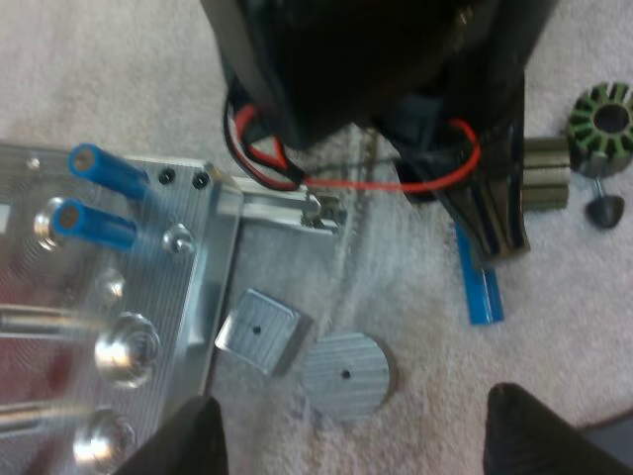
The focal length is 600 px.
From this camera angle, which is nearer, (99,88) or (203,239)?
(203,239)

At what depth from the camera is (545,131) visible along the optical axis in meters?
0.352

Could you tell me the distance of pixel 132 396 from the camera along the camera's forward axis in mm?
333

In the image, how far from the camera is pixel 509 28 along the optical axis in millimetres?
175

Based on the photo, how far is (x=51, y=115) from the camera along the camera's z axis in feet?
1.480

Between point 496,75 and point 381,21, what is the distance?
7.9 cm

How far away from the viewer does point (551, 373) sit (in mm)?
330

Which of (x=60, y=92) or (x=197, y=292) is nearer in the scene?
(x=197, y=292)

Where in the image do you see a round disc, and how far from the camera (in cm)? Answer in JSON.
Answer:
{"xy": [344, 371], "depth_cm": 33.2}

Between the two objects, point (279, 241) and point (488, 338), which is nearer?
point (488, 338)

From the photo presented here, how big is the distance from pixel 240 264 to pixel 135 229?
0.072 m

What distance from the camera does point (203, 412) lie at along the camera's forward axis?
0.306 feet

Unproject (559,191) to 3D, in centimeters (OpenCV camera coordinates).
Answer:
(11.9, -3.0, 31.5)

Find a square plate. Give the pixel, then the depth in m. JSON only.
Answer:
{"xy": [257, 330], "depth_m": 0.349}

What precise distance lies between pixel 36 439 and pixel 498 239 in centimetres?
27.8

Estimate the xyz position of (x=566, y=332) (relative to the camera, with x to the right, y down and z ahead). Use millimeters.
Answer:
(130, 46, 331)

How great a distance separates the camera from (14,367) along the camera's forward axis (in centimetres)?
35.5

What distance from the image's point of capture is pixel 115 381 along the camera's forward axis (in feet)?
1.106

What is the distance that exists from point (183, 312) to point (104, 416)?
0.072 m
